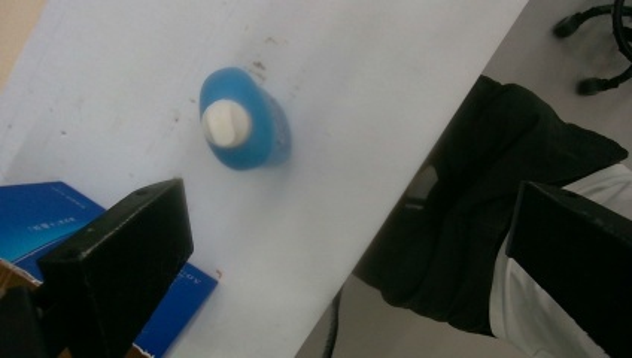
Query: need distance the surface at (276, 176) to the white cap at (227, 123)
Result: approximately 8.0 inches
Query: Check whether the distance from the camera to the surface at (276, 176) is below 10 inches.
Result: no
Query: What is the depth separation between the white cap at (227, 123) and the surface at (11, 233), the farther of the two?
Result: approximately 3.2 inches
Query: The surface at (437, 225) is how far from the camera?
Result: approximately 20.6 inches
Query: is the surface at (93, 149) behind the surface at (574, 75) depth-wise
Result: no
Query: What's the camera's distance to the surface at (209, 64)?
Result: approximately 15.9 inches
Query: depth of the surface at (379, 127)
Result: approximately 16.0 inches
